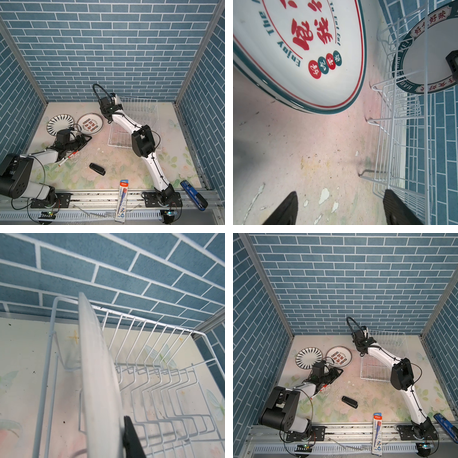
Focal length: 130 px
The left/right gap between the gripper fingers and the red-lettered plate at column 286, row 49 measures 48 mm to the left.
